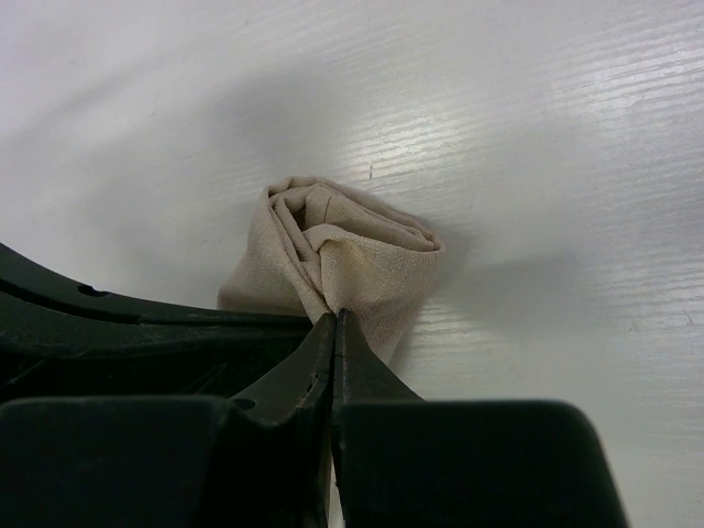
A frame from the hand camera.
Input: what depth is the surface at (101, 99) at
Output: 224 mm.
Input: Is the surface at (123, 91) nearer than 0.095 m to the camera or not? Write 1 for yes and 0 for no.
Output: 0
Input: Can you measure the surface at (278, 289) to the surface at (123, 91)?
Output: 142 mm.
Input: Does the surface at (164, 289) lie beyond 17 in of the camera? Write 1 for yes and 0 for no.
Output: 0
